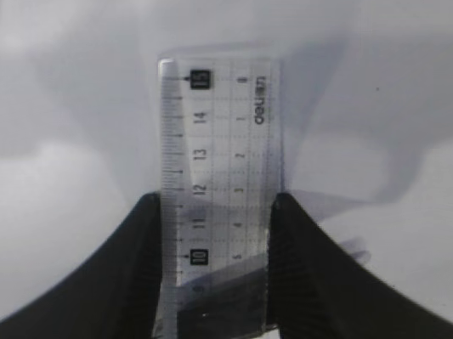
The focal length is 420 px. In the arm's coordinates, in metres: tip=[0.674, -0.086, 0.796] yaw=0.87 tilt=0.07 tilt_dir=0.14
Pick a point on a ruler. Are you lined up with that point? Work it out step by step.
Ruler: pixel (220, 117)
Spot straight below the gripper: (213, 206)
Offset right in the picture ≈ 0.003 m
Offset up in the picture ≈ 0.027 m
Picture right, in the arm's axes = (cos(yaw), sin(yaw)) = (cos(0.87), sin(0.87)) = (0.645, 0.764)
Picture up, in the arm's axes = (-sin(yaw), cos(yaw)) = (-0.764, 0.645)
Move = offset right · picture right + offset up · picture up = 0.003 · (0.645, 0.764) + 0.027 · (-0.764, 0.645) = (-0.019, 0.020) m
Target = tip + move = (0.674, -0.086) + (-0.019, 0.020) = (0.655, -0.066) m
Length of the move = √((-0.019)² + 0.020²) = 0.028 m
Lined up (within 0.02 m)? 0.028 ≥ 0.02, so no
